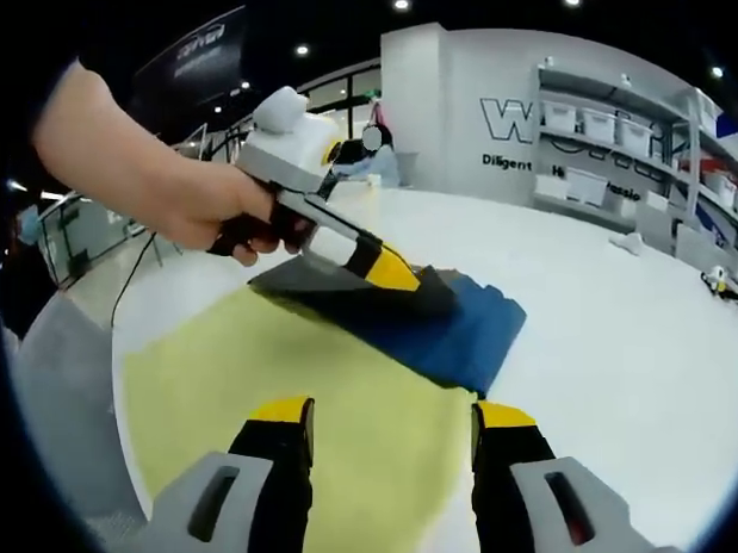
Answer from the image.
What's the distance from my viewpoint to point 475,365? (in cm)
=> 18.4 centimetres
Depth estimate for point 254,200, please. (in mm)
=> 161 millimetres
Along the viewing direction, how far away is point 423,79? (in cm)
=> 197.1 centimetres
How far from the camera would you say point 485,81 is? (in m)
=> 1.805 metres
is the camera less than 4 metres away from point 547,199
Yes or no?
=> yes
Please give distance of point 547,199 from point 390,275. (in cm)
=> 196.1 centimetres
